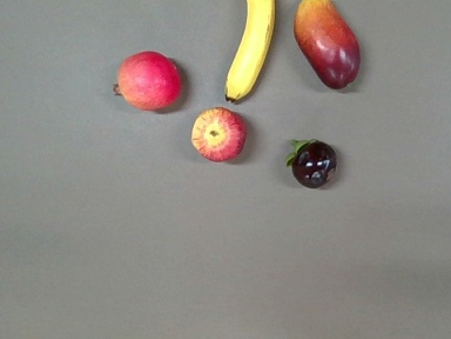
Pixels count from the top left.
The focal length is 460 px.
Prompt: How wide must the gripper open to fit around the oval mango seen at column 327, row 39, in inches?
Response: 2.6

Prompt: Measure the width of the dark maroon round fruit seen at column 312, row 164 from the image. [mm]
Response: 60

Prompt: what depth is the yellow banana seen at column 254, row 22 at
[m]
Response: 0.572

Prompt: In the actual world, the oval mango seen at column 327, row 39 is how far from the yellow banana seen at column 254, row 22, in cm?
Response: 9.6

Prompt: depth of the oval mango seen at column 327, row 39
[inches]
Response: 21.7

